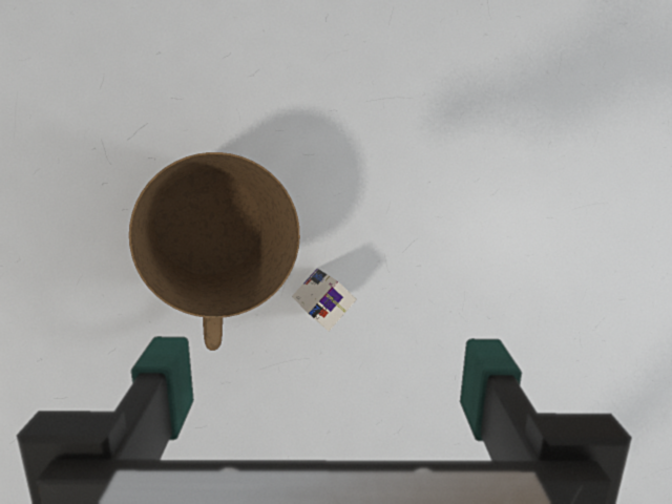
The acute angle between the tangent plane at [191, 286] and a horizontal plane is 83°.
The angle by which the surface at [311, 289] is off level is 90°.
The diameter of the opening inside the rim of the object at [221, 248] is 10cm.
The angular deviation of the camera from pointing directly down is 20°.
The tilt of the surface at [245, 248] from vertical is 89°.
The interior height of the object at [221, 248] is 9cm.
